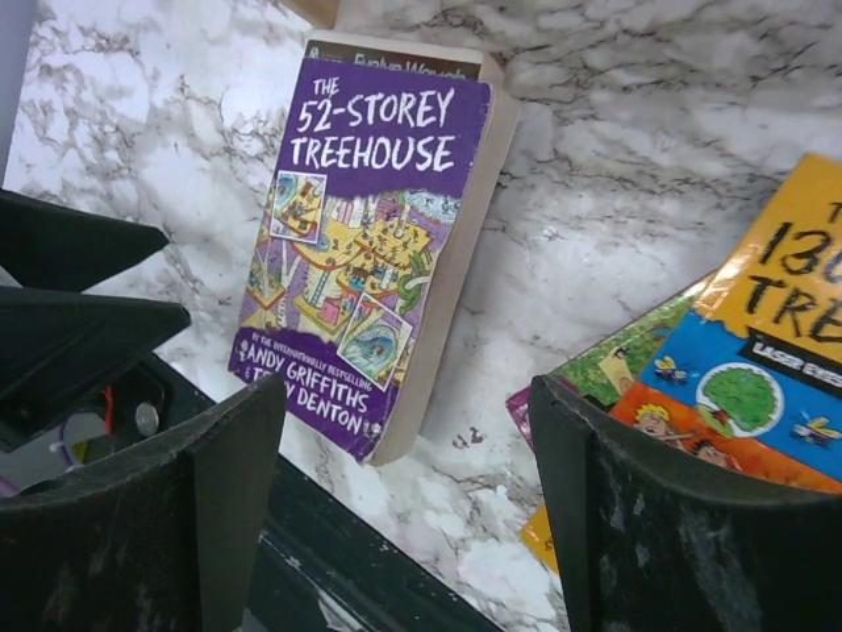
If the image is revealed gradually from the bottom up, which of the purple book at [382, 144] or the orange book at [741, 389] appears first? the orange book
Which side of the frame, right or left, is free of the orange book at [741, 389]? left
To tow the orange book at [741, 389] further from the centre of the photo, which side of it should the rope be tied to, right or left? right
